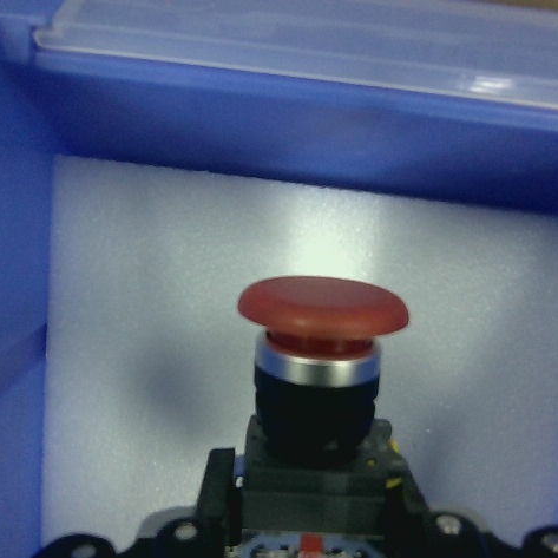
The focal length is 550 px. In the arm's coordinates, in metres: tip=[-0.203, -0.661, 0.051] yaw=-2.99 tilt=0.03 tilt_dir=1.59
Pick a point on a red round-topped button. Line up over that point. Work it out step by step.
Red round-topped button: pixel (313, 315)
Going straight down, the gripper lands at: (302, 480)
Gap right in the picture ≈ 0.001 m
Gap up in the picture ≈ 0.054 m
Picture right, in the arm's axes = (cos(yaw), sin(yaw)) = (cos(-2.99), sin(-2.99)) = (-0.989, -0.151)
Picture up, in the arm's axes = (-sin(yaw), cos(yaw)) = (0.151, -0.989)
Move = gap right × picture right + gap up × picture up = 0.001 × (-0.989, -0.151) + 0.054 × (0.151, -0.989) = (0.007, -0.054) m
Goal = tip + move = (-0.203, -0.661) + (0.007, -0.054) = (-0.196, -0.715) m
Distance to move = √(0.007² + (-0.054)²) = 0.054 m
Lined up to begin with (within 0.02 m)? 0.054 ≥ 0.02, so no
